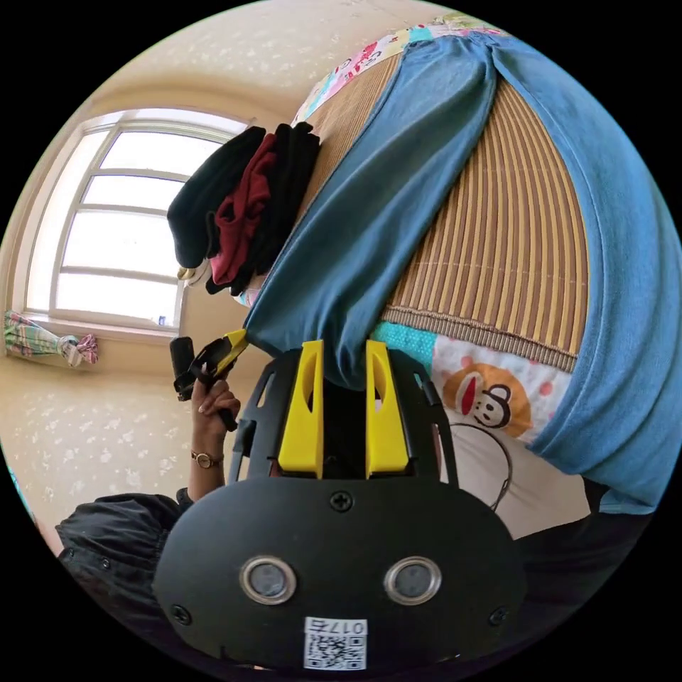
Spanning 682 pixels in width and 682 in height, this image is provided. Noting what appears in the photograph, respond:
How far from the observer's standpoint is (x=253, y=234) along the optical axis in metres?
0.413

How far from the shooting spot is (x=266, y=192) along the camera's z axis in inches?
14.25

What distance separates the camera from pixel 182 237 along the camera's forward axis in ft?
1.159
